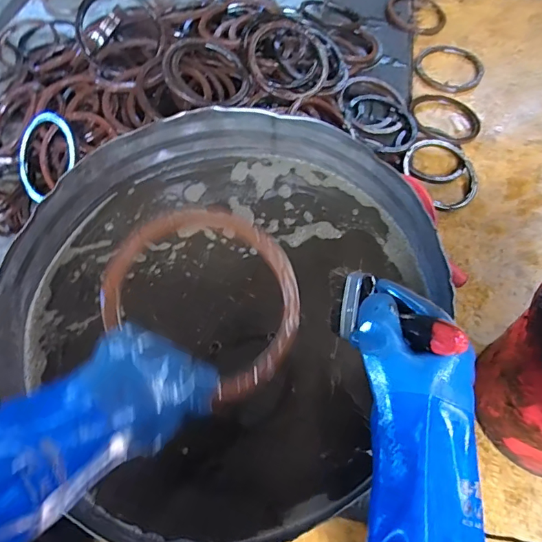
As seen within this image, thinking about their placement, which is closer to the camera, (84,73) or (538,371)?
(538,371)

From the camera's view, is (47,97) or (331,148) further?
(47,97)

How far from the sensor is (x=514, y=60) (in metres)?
1.312

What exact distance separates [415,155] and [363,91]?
229 millimetres

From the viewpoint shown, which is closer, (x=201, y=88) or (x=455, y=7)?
(x=201, y=88)

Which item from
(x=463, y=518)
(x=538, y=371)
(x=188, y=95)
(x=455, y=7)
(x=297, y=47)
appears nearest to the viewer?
(x=463, y=518)

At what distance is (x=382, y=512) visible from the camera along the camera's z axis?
28.8 cm

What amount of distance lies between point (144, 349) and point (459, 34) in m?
1.443

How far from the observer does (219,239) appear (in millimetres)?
664

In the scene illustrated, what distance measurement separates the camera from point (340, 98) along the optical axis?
3.719 ft

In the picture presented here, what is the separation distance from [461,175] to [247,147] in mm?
607

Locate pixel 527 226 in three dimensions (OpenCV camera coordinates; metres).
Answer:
(0.580, -0.100, 1.009)

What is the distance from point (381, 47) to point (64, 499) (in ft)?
4.398

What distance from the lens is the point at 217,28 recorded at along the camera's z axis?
110.2 cm

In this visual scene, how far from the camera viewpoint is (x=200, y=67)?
104.7cm

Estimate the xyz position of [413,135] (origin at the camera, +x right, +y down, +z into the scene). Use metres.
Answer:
(0.349, -0.330, 1.090)

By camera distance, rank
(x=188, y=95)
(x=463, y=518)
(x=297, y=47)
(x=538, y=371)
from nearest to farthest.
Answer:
(x=463, y=518) < (x=538, y=371) < (x=188, y=95) < (x=297, y=47)

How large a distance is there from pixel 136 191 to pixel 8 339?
285 millimetres

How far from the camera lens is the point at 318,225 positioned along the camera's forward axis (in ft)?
2.204

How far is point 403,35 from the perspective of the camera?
133.9 cm

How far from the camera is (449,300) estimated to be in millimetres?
531

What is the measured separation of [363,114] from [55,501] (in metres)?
1.090

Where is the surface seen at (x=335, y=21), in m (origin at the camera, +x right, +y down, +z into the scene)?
(0.194, -0.744, 1.331)
